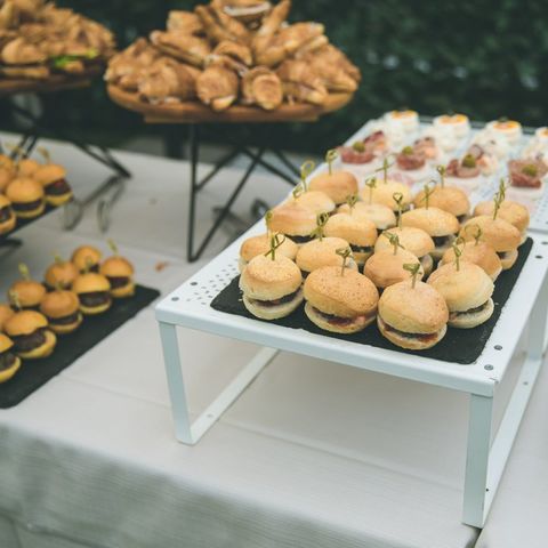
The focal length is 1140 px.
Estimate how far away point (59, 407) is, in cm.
120.7
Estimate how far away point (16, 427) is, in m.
1.180
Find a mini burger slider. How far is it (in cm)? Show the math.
Location: (412, 315)
Edge pixels: (381, 295), (443, 335)
Size in the image = √((443 − 381)² + (335 − 295)²) = 74 px
Physical size ≈ 6.4 cm
Depth = focal length × physical size / size in the image = 1140 × 6.4 / 74 = 98.6 cm
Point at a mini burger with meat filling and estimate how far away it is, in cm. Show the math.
Location: (271, 284)
Edge pixels: (270, 319), (273, 238)
Size in the image = √((273 − 270)² + (319 − 238)²) = 81 px
Physical size ≈ 7.4 cm
Depth = focal length × physical size / size in the image = 1140 × 7.4 / 81 = 104.1 cm
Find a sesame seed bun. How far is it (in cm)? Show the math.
Location: (340, 299)
Edge pixels: (305, 285), (375, 312)
Size in the image = √((375 − 305)² + (312 − 285)²) = 75 px
Physical size ≈ 6.7 cm
Depth = focal length × physical size / size in the image = 1140 × 6.7 / 75 = 101.8 cm
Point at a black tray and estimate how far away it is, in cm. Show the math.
Location: (370, 336)
Edge pixels: (215, 308), (498, 317)
Size in the image = √((498 − 215)² + (317 − 308)²) = 283 px
Physical size ≈ 25.5 cm
Depth = focal length × physical size / size in the image = 1140 × 25.5 / 283 = 102.7 cm
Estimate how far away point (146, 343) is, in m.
1.329
